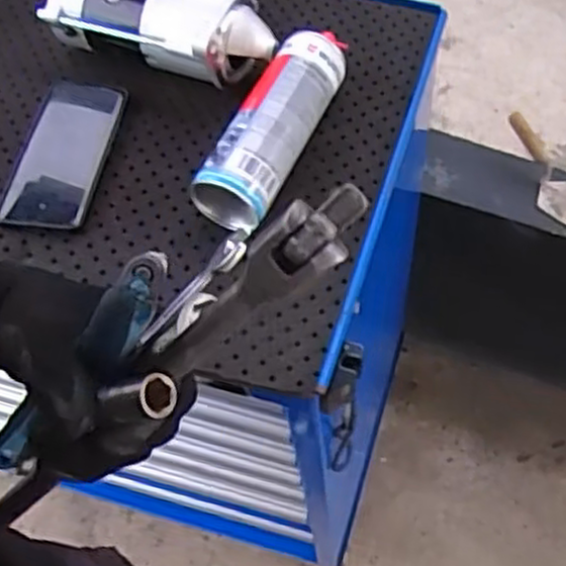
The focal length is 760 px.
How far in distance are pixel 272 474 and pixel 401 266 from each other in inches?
25.79

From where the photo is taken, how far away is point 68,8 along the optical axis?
2.456 feet

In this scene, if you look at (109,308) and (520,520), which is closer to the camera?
(109,308)

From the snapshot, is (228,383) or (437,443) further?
(437,443)

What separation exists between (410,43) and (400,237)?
617 mm

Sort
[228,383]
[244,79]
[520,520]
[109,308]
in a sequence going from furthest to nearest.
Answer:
[520,520]
[244,79]
[228,383]
[109,308]

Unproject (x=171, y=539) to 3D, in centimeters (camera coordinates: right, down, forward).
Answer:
(-20.3, 47.6, 148.8)

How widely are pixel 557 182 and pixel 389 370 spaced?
578mm

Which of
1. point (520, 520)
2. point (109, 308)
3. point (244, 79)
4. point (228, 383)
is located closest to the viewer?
point (109, 308)

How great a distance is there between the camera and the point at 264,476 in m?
0.905

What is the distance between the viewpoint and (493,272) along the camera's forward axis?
1.355m

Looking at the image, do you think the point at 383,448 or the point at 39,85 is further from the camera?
the point at 383,448

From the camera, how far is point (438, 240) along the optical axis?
132.6cm

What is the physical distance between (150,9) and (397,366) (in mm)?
1066

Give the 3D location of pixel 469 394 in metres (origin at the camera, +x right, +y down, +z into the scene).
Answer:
(0.394, 0.235, 1.579)

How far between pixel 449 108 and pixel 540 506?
105.6 cm

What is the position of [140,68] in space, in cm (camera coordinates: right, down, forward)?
(-14.3, -22.0, 78.3)

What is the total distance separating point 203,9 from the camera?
0.697 m

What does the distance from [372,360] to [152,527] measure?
0.514 meters

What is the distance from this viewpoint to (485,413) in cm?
155.4

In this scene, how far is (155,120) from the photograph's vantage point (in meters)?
0.752

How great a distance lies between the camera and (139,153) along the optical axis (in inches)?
28.62

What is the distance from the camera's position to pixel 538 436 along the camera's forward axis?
152.5 centimetres
